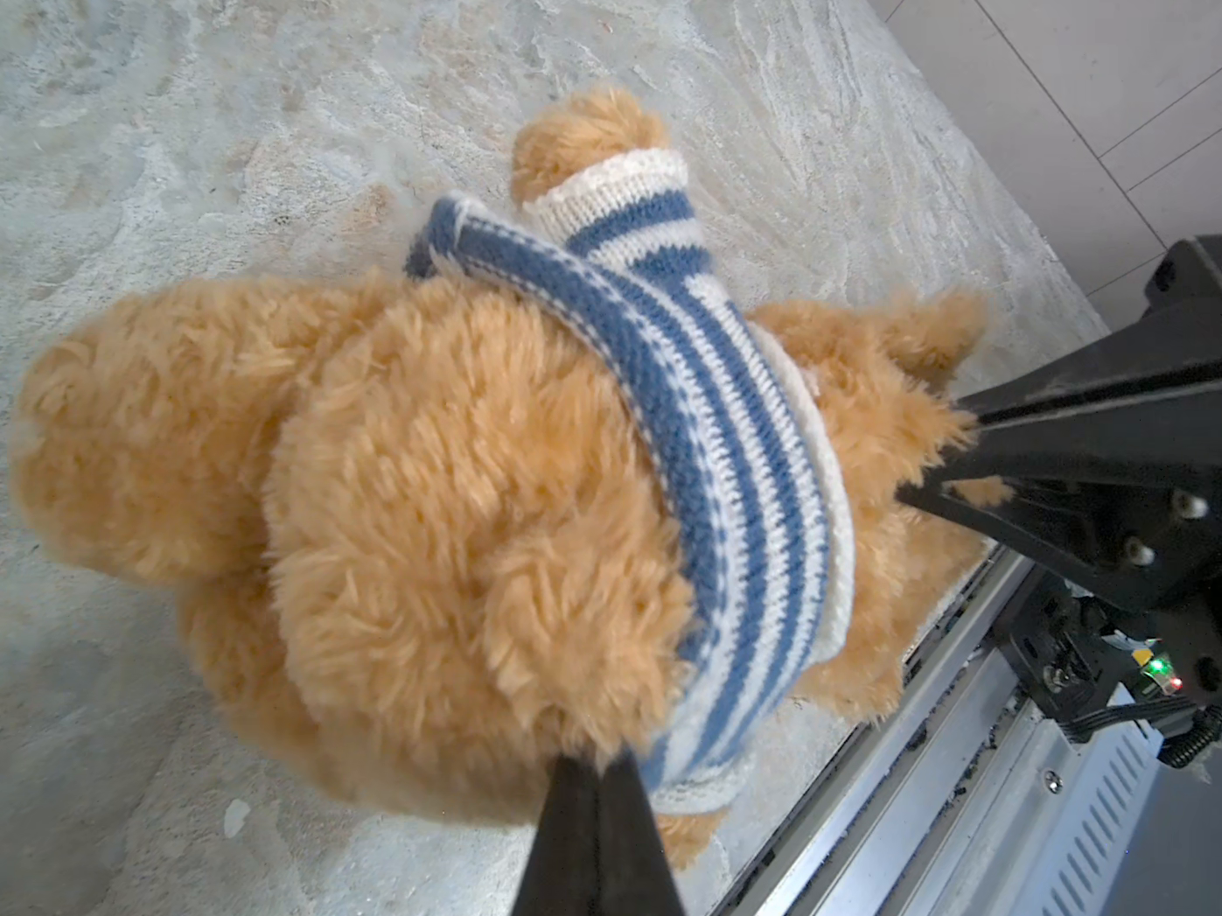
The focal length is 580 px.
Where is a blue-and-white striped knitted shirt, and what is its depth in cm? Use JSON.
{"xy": [748, 564], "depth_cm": 9.5}
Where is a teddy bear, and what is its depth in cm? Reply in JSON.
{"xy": [439, 487], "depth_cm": 9.1}
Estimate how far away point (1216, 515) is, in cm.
13.0
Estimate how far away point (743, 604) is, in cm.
9.3
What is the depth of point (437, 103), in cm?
31.8
